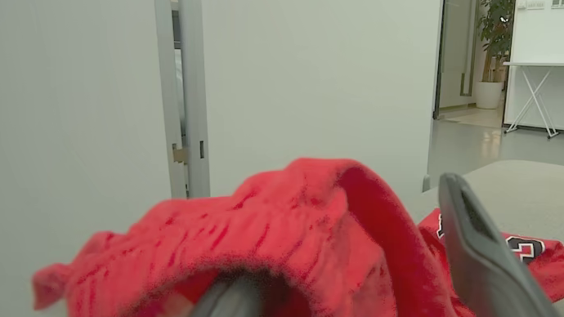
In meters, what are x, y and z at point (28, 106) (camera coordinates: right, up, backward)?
(-0.343, 0.071, -0.617)

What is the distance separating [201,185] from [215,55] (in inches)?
9.74

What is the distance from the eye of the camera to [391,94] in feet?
3.926

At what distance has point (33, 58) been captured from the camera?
2.006ft

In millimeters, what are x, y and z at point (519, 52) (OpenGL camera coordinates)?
(2082, 945, -3236)

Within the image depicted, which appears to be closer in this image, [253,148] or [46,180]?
[46,180]

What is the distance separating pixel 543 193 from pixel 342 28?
0.627 m

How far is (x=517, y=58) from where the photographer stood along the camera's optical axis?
3.259m

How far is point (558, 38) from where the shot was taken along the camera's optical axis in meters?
2.964

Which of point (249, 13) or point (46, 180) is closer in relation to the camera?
point (46, 180)

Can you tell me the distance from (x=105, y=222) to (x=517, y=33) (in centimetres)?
363.6

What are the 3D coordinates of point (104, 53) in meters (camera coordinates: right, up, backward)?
(-0.265, 0.159, -0.671)

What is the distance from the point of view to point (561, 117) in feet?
10.079

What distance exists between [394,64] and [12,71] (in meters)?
0.921

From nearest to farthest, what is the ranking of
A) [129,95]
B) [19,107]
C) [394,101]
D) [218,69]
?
[19,107] → [129,95] → [218,69] → [394,101]

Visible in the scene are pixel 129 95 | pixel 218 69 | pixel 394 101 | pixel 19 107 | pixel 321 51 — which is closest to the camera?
pixel 19 107

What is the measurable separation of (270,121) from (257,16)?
0.217 meters

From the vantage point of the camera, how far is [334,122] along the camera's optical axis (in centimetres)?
104.8

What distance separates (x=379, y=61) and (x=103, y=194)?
0.784 m

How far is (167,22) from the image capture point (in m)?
0.728

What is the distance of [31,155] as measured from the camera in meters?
0.630

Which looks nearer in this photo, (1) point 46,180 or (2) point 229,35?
(1) point 46,180

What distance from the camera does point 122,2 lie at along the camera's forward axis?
672mm
